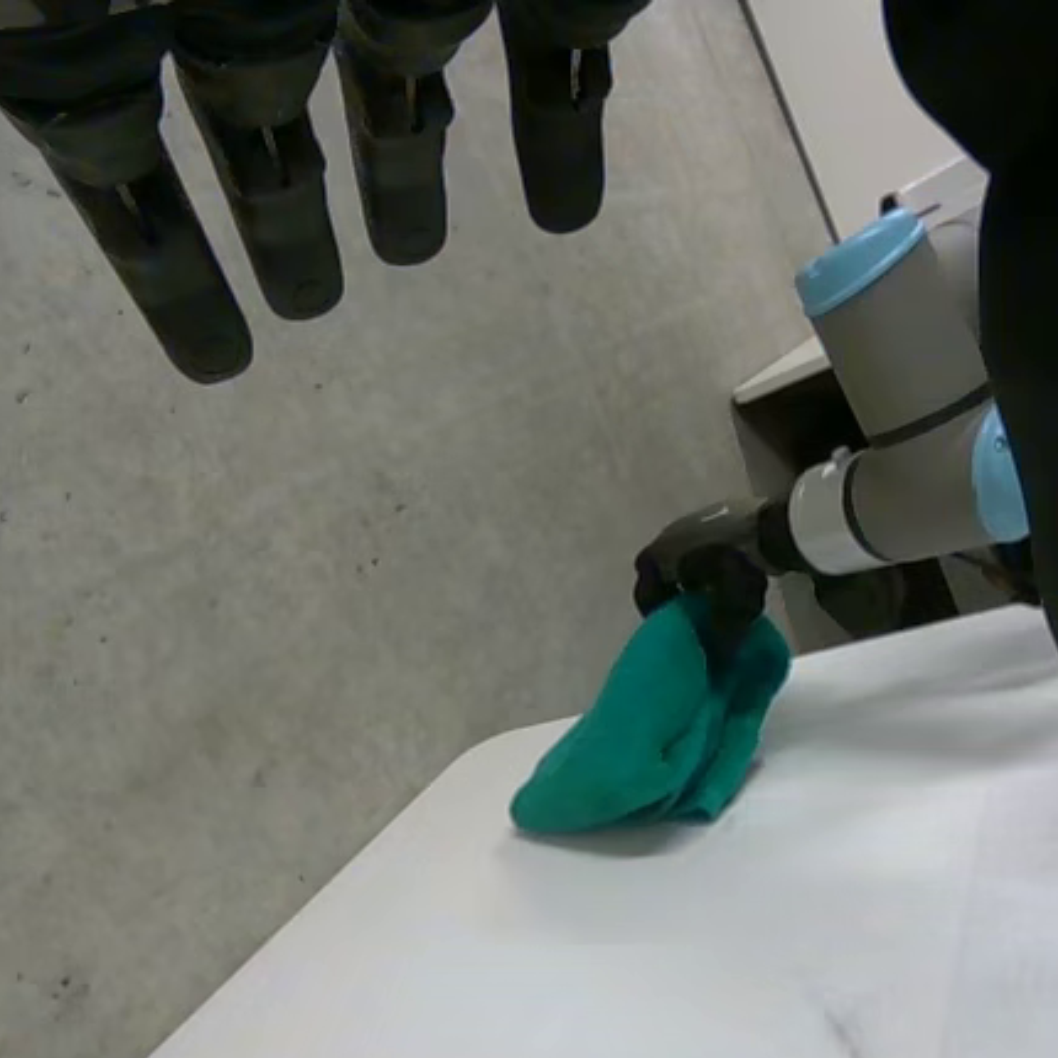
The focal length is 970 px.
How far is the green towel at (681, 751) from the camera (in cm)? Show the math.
True size ≈ 10.6 cm
Edge pixels: (601, 692), (737, 793)
Apparent size = √((737 - 601)² + (793 - 692)²) = 169 px
Distance from the camera = focal length · true size / apparent size = 970 · 10.6 / 169 = 60.8 cm
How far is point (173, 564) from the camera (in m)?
0.765
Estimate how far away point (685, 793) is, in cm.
61.1
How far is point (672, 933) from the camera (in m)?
0.498
